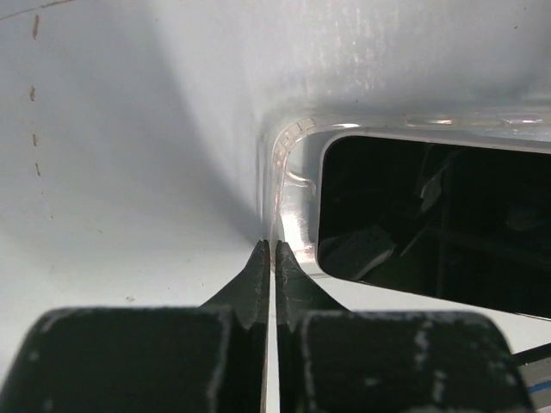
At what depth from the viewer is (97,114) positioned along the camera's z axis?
10.7cm

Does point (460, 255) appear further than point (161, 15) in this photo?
Yes

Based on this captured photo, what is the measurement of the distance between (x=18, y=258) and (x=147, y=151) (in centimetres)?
7.2

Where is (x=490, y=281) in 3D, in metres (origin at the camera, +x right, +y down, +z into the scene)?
(0.100, 0.035, 0.155)

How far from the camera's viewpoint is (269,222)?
0.14 meters

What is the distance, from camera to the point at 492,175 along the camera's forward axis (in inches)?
5.08

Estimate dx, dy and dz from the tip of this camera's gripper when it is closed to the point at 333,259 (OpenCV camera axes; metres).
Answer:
(0.028, 0.006, 0.004)

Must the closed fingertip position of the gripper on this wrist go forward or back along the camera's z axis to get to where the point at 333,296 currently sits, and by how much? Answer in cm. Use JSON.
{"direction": "forward", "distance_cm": 2.7}

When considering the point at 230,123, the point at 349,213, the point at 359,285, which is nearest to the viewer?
the point at 230,123

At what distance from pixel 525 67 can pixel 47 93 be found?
0.16 metres

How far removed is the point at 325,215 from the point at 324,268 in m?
0.03

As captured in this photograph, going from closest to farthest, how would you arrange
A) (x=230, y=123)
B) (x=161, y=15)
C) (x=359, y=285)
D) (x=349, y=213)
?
1. (x=161, y=15)
2. (x=230, y=123)
3. (x=349, y=213)
4. (x=359, y=285)

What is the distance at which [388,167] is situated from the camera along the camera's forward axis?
128 millimetres

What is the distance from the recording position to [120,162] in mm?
118

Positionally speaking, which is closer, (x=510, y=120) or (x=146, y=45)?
(x=146, y=45)

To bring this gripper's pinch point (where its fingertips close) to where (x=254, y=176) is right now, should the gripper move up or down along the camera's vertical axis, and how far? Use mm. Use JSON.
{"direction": "up", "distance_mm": 30}

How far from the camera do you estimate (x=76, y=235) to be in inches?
5.17

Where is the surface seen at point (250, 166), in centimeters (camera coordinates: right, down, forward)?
(-1.0, -1.5, 12.8)

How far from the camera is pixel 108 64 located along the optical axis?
0.327 ft

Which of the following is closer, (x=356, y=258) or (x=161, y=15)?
(x=161, y=15)

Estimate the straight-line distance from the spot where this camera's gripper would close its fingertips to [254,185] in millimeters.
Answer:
32

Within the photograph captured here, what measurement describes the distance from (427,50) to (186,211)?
0.11 meters

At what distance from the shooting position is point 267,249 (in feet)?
0.43

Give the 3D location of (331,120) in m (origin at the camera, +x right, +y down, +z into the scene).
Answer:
(0.020, -0.032, 0.122)

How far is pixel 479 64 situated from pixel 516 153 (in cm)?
3.6

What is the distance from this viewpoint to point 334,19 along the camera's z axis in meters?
0.10
